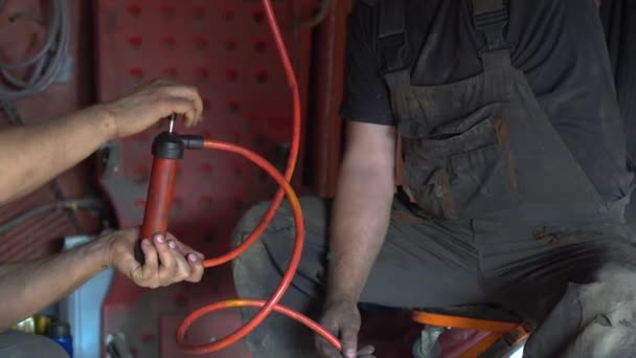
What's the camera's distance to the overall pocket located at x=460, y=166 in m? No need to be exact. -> Estimated at 2.2 meters.
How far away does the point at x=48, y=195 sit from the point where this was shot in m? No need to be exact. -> It's 2.9 meters away.
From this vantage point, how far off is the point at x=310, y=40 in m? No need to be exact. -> The depth is 2.9 meters.
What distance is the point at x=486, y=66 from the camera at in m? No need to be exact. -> Close to 2.2 meters.
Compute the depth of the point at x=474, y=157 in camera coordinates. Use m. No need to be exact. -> The camera is 2.2 meters from the point at x=474, y=157.
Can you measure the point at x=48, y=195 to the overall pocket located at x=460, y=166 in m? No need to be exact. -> approx 1.1 meters
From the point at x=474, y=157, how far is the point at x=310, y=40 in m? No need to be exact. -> Looks like 0.8 meters.
